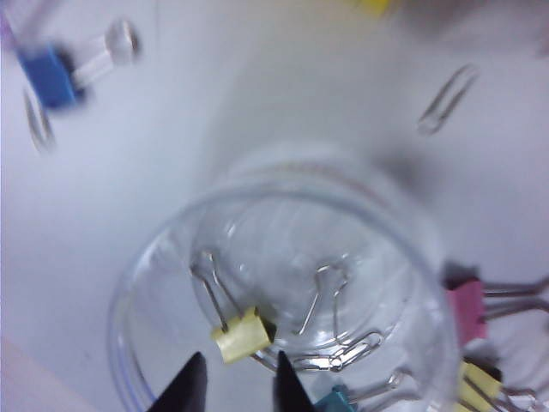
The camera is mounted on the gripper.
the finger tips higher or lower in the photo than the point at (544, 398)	higher
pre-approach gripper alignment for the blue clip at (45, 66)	left by 0.091 m, then up by 0.045 m
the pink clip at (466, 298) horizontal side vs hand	right
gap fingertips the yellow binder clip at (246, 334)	0.073 m
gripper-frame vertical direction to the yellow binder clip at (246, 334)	down
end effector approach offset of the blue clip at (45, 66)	0.106 m
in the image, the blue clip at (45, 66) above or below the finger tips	above
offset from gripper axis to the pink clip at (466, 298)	right by 0.084 m, then down by 0.034 m
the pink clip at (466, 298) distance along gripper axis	0.055 m
